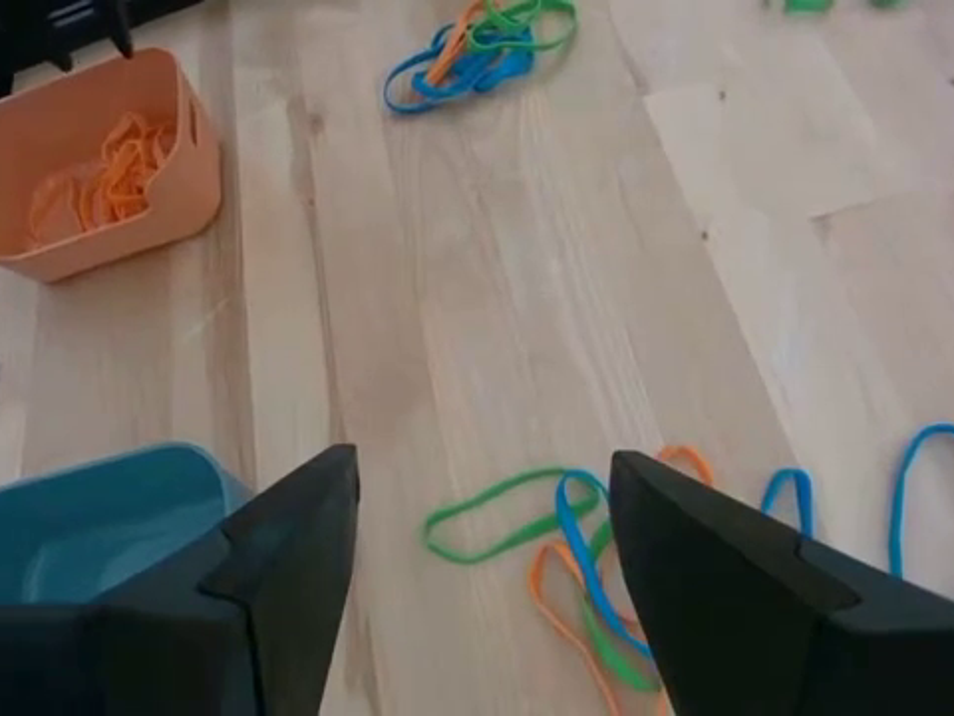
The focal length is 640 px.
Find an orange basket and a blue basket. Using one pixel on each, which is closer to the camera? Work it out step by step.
Orange basket: at (36, 136), depth ~ 40.0 cm
Blue basket: at (44, 539), depth ~ 31.3 cm
Comparison: 31.3 < 40.0
Closer to the camera: blue basket
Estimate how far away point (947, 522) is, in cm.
23.6
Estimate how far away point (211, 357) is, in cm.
34.8
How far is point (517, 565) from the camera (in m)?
0.268
